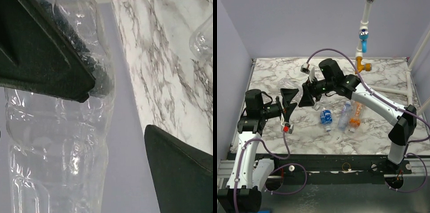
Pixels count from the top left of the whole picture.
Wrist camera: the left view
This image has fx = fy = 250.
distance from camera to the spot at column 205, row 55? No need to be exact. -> 0.44 m.
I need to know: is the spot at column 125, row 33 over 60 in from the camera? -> No.
